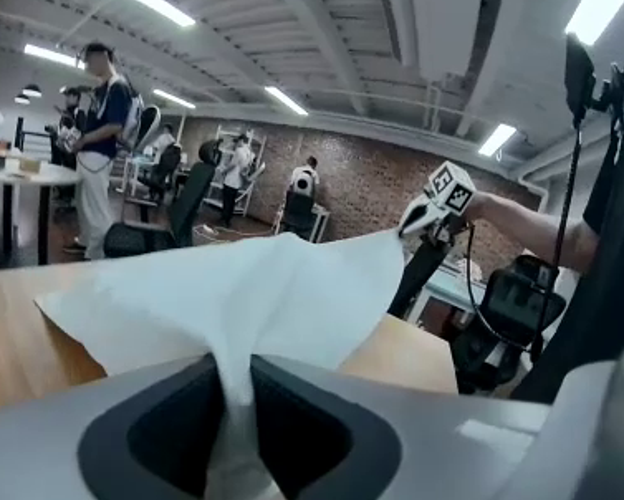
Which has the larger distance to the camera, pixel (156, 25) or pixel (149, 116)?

pixel (156, 25)

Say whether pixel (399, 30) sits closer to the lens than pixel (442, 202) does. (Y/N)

N

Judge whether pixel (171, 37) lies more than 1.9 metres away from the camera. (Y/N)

Y

